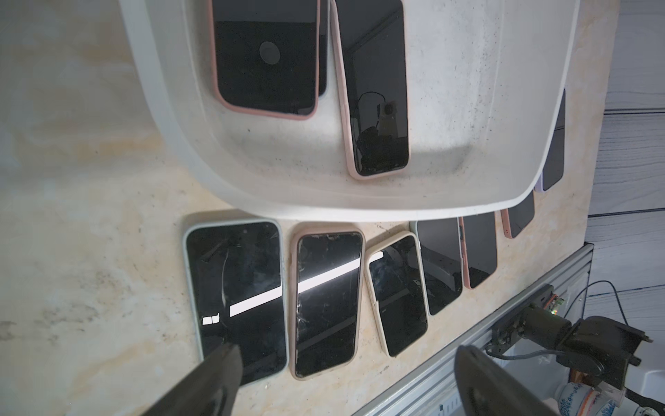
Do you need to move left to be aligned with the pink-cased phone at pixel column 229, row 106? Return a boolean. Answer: true
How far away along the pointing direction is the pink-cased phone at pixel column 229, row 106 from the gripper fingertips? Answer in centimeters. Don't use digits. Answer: twelve centimetres
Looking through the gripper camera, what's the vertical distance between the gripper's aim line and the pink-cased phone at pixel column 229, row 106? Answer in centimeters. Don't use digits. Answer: eight centimetres up
